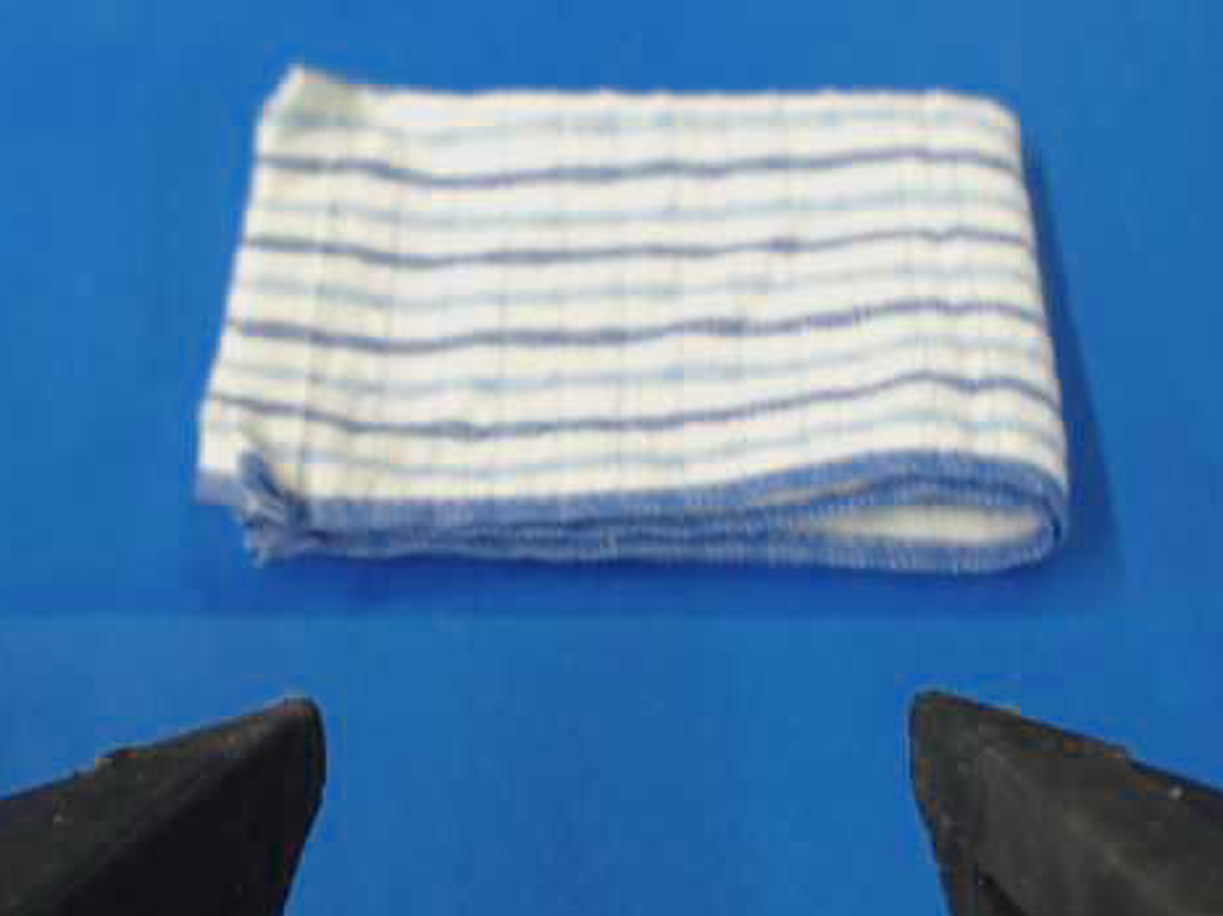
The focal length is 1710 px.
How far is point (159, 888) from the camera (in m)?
0.111
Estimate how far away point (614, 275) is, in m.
0.382
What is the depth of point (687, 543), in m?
0.341
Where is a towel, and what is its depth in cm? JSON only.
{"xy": [643, 317], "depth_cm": 37.4}
